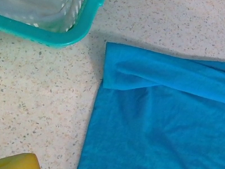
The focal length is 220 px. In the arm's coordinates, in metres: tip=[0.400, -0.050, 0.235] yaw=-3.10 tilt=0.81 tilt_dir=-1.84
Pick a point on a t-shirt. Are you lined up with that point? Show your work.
T-shirt: pixel (199, 137)
Where the gripper would land, going straight down: (98, 156)
Gap right in the picture ~ 0.153 m
Gap up in the picture ~ 0.028 m
Picture right, in the arm's axes = (cos(yaw), sin(yaw)) = (cos(-3.10), sin(-3.10)) = (-0.999, -0.042)
Picture up, in the arm's axes = (-sin(yaw), cos(yaw)) = (0.042, -0.999)
Move = gap right * picture right + gap up * picture up = 0.153 * (-0.999, -0.042) + 0.028 * (0.042, -0.999) = (-0.152, -0.034) m
Goal = tip + move = (0.400, -0.050) + (-0.152, -0.034) = (0.248, -0.084) m
Distance to move = sqrt((-0.152)**2 + (-0.034)**2) = 0.156 m
Lined up (within 0.02 m)? 0.156 >= 0.02, so no
